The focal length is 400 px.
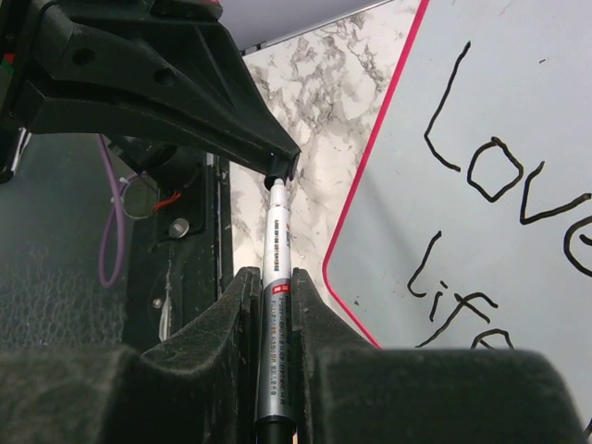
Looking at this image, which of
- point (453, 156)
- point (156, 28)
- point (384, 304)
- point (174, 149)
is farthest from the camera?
point (174, 149)

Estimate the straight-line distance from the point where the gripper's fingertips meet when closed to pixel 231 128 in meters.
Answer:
0.08

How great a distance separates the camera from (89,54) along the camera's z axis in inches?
5.69

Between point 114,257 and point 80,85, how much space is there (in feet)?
1.42

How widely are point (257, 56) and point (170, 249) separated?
0.35 meters

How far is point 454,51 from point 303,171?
11.33 inches

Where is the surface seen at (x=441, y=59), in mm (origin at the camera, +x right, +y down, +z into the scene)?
(91, -101, 250)

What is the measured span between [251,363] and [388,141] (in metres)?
0.23

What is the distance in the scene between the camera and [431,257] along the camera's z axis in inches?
11.39

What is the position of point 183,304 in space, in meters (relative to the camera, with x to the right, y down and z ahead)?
(-0.134, 0.099, 0.474)

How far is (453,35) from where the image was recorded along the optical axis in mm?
241

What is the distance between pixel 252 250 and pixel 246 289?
1.199 feet

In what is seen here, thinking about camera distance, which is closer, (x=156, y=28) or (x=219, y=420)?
(x=219, y=420)

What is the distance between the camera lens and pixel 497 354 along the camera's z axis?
1.34 inches

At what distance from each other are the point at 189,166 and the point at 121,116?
14.84 inches

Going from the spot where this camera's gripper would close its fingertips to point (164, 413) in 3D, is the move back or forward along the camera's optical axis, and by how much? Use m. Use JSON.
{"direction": "back", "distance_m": 0.102}

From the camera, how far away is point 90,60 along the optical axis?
0.14 metres

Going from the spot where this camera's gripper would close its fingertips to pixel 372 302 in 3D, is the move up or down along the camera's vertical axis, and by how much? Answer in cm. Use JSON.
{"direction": "down", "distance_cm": 5.0}

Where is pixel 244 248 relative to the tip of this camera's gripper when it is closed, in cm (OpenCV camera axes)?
(-5.6, 1.2, 33.9)

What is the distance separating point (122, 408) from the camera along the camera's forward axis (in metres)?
0.04

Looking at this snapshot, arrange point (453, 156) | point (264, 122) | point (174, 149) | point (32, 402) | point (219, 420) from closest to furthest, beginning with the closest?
1. point (32, 402)
2. point (219, 420)
3. point (264, 122)
4. point (453, 156)
5. point (174, 149)

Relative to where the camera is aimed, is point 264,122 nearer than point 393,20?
Yes

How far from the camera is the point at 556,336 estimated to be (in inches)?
8.99

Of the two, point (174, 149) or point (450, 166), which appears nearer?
point (450, 166)

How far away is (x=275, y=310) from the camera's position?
12.1 centimetres

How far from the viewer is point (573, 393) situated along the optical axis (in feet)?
0.74

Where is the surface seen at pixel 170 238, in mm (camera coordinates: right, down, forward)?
(-165, 21, 524)
